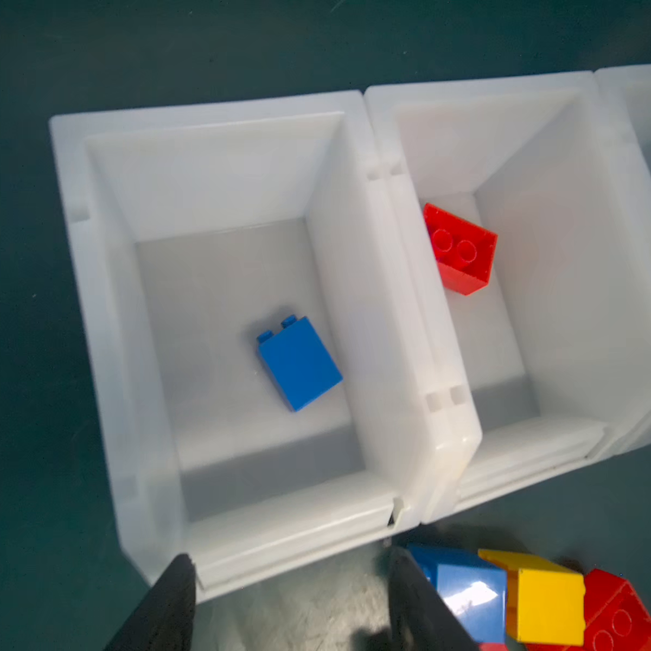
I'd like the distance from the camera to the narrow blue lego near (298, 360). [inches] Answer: 7.6in from the camera.
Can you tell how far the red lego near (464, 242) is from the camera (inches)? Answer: Depth: 8.4in.
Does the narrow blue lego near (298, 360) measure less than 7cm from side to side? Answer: Yes.
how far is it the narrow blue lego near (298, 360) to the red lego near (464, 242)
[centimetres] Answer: Straight line: 11.8cm.
